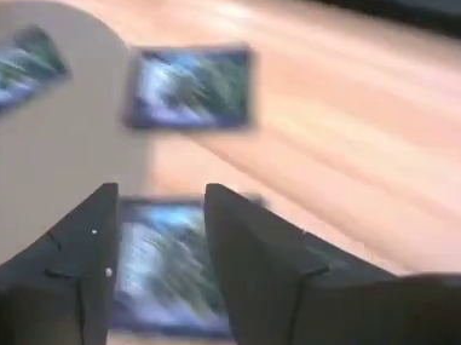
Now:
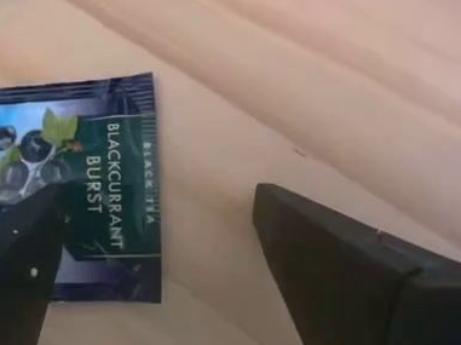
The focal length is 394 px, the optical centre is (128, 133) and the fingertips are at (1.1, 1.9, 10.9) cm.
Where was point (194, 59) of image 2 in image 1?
[287, 187]
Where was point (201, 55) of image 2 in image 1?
[292, 184]
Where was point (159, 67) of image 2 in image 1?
[261, 188]
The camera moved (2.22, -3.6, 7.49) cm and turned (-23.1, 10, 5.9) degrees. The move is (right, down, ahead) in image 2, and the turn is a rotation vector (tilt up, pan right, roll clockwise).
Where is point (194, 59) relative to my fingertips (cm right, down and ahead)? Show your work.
Match in image 1: (287, 187)
Lens distortion: small
Corrected for the turn = (287, 187) rotated by (23.1, -10, -5.9) degrees = (211, 13)
Shift in y = 13 - 59 = -46 px
Pixels from centre = 13 - 133 = -120 px
Depth = (focal length × move down - pixels from centre × move ahead) / shift = (394 × (-3.6) - (-120) × 7.49) / (-46) = (-1418.4 - (-898.8)) / (-46) = -519.6 / (-46) = 11.3 cm
Right of the camera = (x - centre x) × depth / focal length = (194 - 128) × 11.3 / 394 = 1.9 cm
Down from the camera = (y - centre y) × depth / focal length = (59 - 133) × 11.3 / 394 = -2.1 cm
From the fingertips = (right, down, depth) - fingertips = (1.9, -2.1, 11.3) - (1.1, 1.9, 10.9) = (0.8, -4.0, 0.4) cm
If I closed now, would that point be between the fingertips? no
